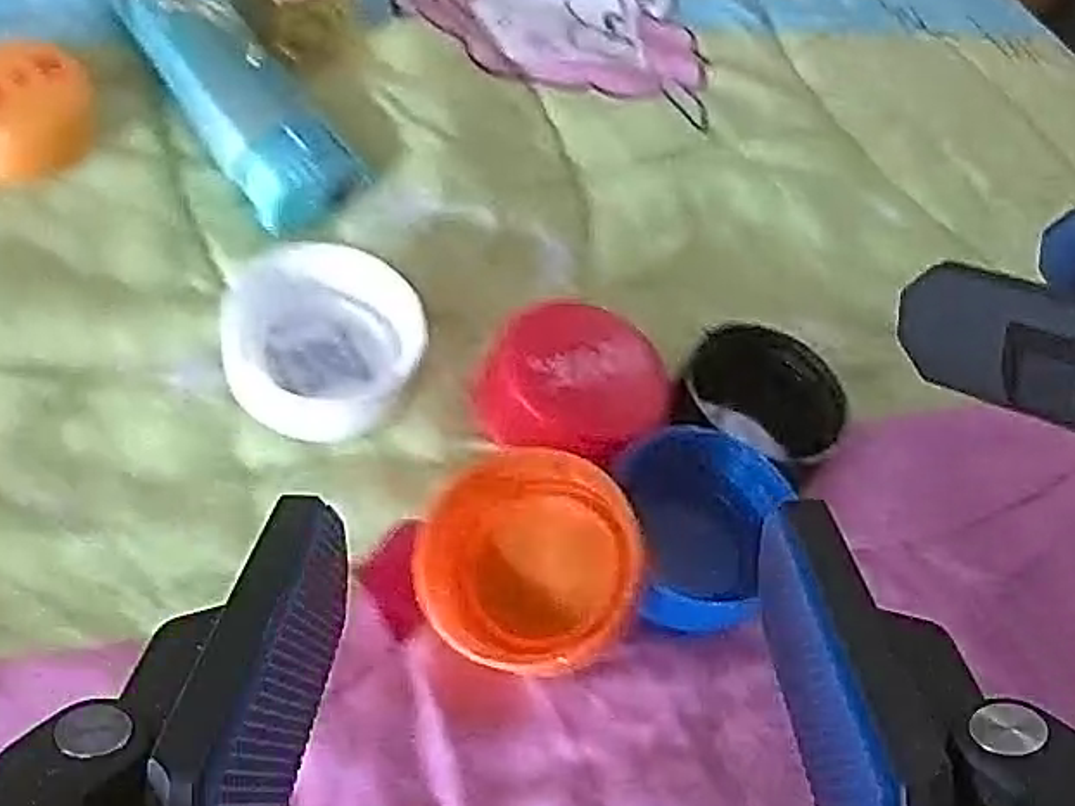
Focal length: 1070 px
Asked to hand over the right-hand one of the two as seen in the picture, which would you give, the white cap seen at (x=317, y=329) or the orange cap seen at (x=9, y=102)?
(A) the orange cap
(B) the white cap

B

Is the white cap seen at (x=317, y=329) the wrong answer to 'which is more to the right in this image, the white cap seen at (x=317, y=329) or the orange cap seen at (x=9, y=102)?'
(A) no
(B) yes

A

